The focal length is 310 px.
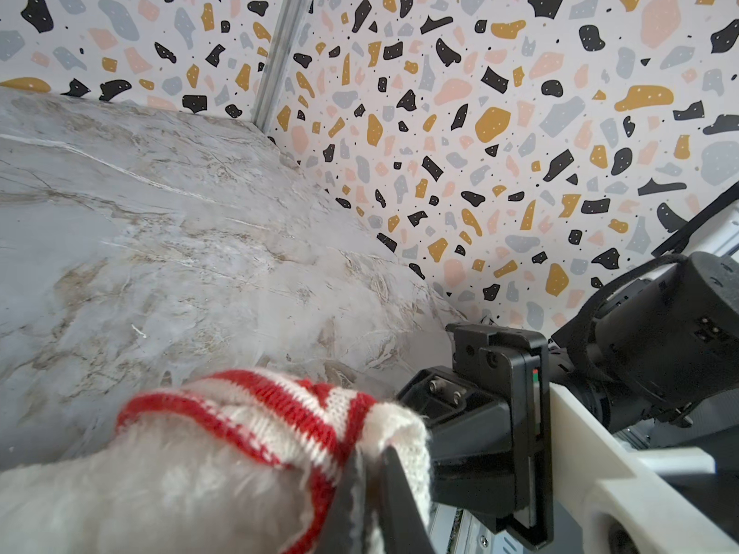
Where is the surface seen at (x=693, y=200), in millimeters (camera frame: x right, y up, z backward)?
(563, 124, -540)

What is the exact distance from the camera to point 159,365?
28.0 centimetres

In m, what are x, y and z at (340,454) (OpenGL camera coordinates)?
(-0.009, -0.049, -0.090)

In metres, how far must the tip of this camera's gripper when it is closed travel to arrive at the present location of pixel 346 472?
0.015

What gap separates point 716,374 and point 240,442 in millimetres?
206

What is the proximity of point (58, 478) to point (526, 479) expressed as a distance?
0.182 metres

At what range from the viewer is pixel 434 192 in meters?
0.710

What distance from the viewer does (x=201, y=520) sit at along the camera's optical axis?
0.279ft

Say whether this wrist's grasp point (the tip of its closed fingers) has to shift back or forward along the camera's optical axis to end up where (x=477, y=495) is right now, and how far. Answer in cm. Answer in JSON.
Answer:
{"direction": "forward", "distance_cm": 4.6}

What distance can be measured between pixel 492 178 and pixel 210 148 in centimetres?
55.9

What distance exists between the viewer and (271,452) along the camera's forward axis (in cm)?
8.9

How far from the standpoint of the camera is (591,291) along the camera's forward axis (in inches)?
24.93

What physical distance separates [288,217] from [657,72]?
65.9cm

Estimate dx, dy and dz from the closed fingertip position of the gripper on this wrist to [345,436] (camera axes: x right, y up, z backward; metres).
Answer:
(-0.007, 0.009, -0.002)

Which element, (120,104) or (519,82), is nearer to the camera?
(120,104)

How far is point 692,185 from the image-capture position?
533 mm

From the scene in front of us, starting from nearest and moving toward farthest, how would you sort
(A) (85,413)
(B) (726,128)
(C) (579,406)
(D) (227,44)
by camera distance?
(C) (579,406) < (A) (85,413) < (B) (726,128) < (D) (227,44)

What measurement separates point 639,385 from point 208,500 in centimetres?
20.5

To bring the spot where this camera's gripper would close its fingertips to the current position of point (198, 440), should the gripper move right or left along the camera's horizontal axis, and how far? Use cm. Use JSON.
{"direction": "left", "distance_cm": 5.5}

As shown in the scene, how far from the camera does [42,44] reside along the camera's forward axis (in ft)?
1.501

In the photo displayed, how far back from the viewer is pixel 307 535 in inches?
3.19

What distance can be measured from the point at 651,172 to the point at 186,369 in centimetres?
76.5

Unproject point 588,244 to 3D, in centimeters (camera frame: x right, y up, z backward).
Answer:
(43.6, 5.8, -61.7)

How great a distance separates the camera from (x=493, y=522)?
16.0 centimetres

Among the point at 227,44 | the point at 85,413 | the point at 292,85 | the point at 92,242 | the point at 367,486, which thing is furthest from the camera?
the point at 292,85

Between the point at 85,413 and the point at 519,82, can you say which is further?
the point at 519,82

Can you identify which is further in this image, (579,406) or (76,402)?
(76,402)
